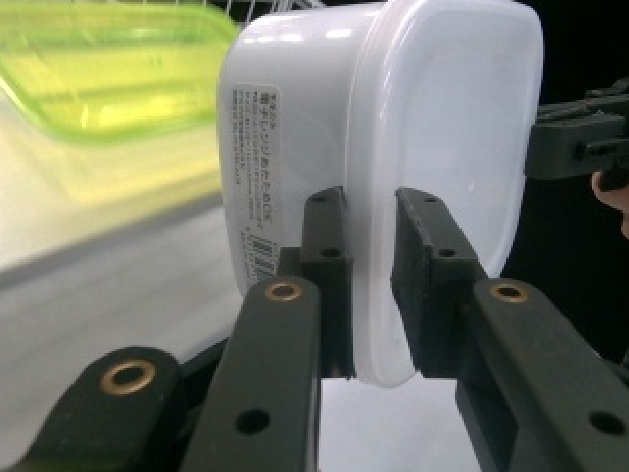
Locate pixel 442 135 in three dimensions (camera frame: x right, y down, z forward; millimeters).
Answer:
(44, -34, 148)

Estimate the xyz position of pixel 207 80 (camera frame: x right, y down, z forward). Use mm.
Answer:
(-66, -97, 281)

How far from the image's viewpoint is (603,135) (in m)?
0.179

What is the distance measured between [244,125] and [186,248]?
1.094ft

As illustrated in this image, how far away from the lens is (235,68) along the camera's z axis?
149mm

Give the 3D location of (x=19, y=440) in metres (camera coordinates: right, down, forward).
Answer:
(-0.195, 0.136, 0.304)

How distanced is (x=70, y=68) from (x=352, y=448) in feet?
1.157

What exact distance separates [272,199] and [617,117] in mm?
151

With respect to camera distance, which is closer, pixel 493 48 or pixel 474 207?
pixel 493 48

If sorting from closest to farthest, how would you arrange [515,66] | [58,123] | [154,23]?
[515,66], [58,123], [154,23]

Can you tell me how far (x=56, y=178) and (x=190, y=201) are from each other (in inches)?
2.50

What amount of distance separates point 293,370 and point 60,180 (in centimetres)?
20.9

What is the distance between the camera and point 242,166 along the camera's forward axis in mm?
152

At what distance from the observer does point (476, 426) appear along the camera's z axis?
75 mm

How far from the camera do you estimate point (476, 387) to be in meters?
0.077

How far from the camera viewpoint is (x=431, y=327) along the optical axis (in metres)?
0.084

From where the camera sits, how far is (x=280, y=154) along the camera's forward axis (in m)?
0.138

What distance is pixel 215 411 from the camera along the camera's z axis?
0.173 feet

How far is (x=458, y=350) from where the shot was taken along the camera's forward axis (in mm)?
85

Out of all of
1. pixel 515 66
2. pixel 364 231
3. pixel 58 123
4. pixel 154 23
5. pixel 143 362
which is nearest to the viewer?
pixel 143 362

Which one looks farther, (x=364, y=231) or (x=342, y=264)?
(x=364, y=231)

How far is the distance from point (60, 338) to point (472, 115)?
34.7 cm

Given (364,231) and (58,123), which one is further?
(58,123)
